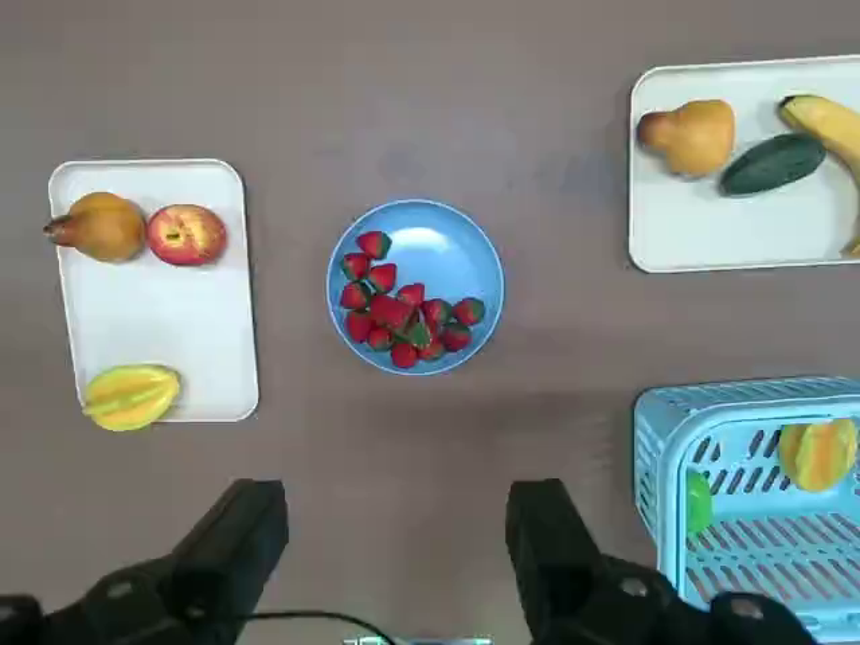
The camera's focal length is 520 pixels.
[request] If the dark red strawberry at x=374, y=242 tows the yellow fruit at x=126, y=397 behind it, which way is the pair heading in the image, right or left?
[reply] right
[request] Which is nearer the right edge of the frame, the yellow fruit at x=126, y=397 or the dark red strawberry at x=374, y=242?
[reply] the dark red strawberry
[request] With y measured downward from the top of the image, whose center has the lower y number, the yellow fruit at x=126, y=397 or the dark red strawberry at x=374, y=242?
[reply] the dark red strawberry
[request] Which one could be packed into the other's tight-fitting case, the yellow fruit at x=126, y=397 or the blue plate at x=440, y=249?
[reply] the yellow fruit
